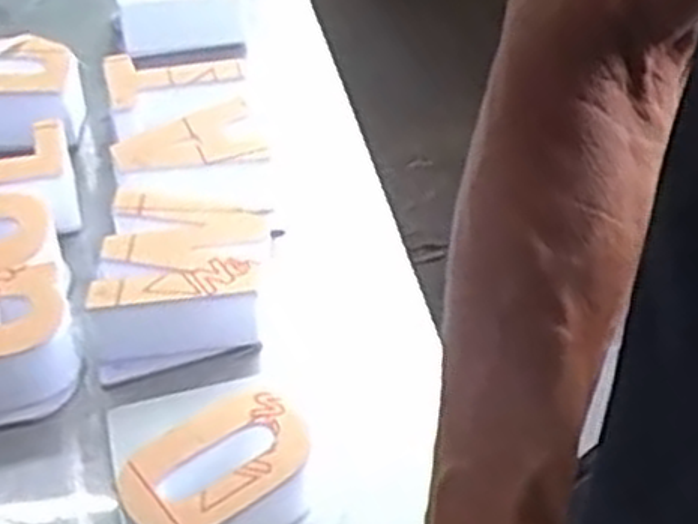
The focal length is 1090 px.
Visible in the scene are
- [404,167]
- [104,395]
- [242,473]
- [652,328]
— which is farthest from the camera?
[404,167]

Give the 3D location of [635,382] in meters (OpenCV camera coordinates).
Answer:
(0.087, 0.037, 0.324)

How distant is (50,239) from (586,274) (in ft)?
1.031

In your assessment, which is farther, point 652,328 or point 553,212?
point 553,212

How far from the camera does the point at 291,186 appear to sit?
659 mm

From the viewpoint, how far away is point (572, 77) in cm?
38.4

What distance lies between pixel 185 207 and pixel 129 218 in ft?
0.095

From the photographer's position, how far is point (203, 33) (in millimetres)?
753

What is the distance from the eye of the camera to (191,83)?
676 millimetres

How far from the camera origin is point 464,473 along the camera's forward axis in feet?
1.259

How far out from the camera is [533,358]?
387 millimetres

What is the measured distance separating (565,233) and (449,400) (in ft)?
0.242

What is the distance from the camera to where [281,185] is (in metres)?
0.653

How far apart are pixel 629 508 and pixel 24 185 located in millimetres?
411

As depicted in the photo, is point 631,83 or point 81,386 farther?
point 81,386

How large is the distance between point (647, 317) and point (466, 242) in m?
0.101

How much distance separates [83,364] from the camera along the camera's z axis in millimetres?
580

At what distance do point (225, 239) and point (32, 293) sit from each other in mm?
98

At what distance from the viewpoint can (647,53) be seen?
38.7cm

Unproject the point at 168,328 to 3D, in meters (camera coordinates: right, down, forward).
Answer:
(-0.092, 0.034, 0.589)

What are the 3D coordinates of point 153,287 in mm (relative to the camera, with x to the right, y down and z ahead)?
(-96, 13, 565)

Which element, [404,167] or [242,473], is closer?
[242,473]

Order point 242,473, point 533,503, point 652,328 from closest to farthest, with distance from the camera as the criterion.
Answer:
point 652,328 < point 533,503 < point 242,473
